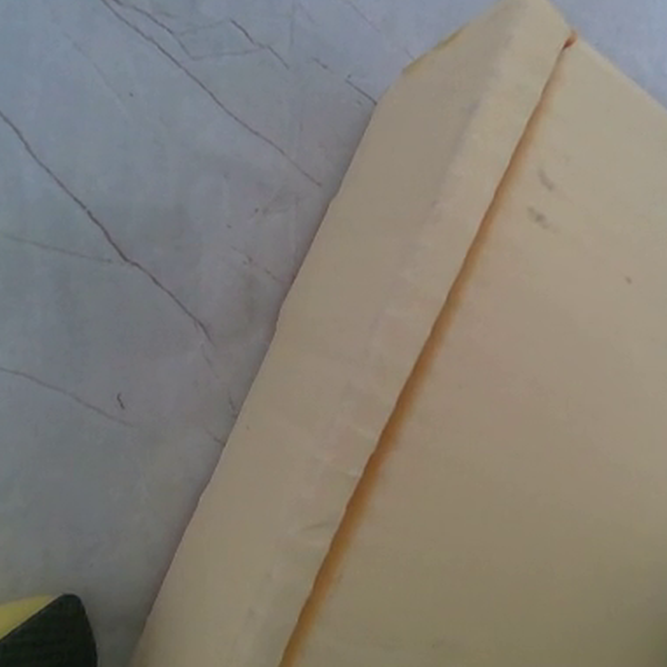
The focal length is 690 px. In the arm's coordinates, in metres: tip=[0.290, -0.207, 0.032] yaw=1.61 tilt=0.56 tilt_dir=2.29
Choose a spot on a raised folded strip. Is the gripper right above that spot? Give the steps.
Raised folded strip: at (377, 370)
Going straight down, the gripper lands at: (405, 631)
Error right in the picture: about -0.012 m
Error up in the picture: about 0.038 m
Picture right, in the arm's axes = (cos(yaw), sin(yaw)) = (cos(1.61), sin(1.61)) = (-0.039, 0.999)
Picture up, in the arm's axes = (-sin(yaw), cos(yaw)) = (-0.999, -0.039)
Move = error right * picture right + error up * picture up = -0.012 * (-0.039, 0.999) + 0.038 * (-0.999, -0.039) = (-0.037, -0.013) m
Target = tip + move = (0.290, -0.207) + (-0.037, -0.013) = (0.253, -0.220) m
Length of the move = sqrt((-0.037)^2 + (-0.013)^2) = 0.039 m
Lined up (within 0.02 m)? 0.039 >= 0.02, so no
